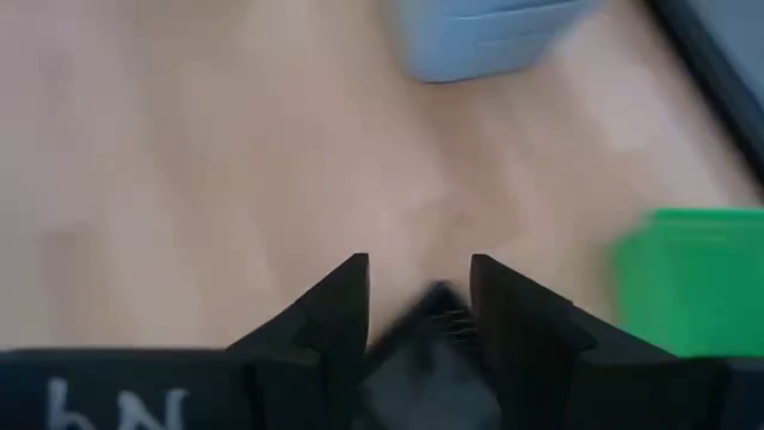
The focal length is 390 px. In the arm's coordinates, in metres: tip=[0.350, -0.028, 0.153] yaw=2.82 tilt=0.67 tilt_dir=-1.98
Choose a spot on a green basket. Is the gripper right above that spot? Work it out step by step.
Green basket: at (690, 257)
Spot straight below the gripper: (381, 312)
Gap right in the picture ≈ 0.220 m
Gap up in the picture ≈ 0.039 m
Picture right, in the arm's axes = (cos(yaw), sin(yaw)) = (cos(2.82), sin(2.82)) = (-0.949, 0.316)
Picture up, in the arm's axes = (-sin(yaw), cos(yaw)) = (-0.316, -0.949)
Move = gap right * picture right + gap up * picture up = 0.220 * (-0.949, 0.316) + 0.039 * (-0.316, -0.949) = (-0.221, 0.033) m
Goal = tip + move = (0.350, -0.028) + (-0.221, 0.033) = (0.129, 0.005) m
Distance to move = sqrt((-0.221)^2 + 0.033^2) = 0.223 m
Lined up (within 0.02 m)? 0.223 >= 0.02, so no
